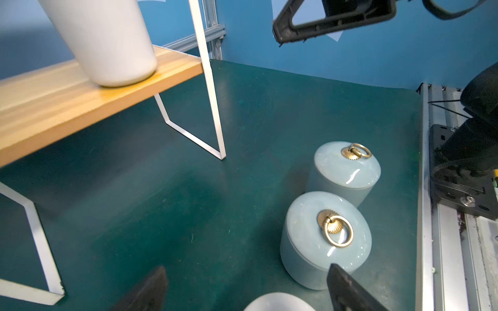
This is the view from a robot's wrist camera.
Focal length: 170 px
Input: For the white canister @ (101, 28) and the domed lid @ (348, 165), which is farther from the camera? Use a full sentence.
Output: Looking at the white canister @ (101, 28) and the domed lid @ (348, 165), the one further back is the domed lid.
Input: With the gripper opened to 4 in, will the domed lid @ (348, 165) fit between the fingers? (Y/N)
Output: Y
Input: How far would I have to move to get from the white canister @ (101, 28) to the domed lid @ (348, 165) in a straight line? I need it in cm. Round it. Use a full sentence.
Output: The distance from the white canister @ (101, 28) to the domed lid @ (348, 165) is 26 cm.
